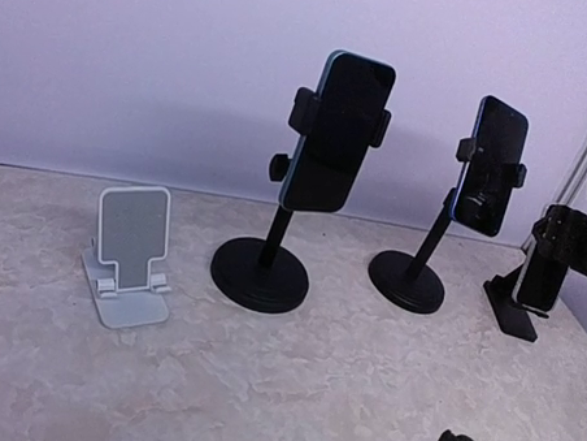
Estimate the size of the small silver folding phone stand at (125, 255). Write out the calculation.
Physical span ≈ 12.7 cm
Edges: (125, 187), (125, 327)
Span in pixels = 327 − 187 = 140 px
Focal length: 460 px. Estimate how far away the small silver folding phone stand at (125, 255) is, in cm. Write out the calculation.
Distance = focal length × physical span ÷ span in pixels = 460 × 12.7 ÷ 140 = 41.7 cm
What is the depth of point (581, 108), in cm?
66.4
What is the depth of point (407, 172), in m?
0.70
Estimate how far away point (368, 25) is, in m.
0.55
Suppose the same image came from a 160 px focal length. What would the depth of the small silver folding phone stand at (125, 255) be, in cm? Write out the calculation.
Distance = focal length × physical span ÷ span in pixels = 160 × 12.7 ÷ 140 = 14.5 cm
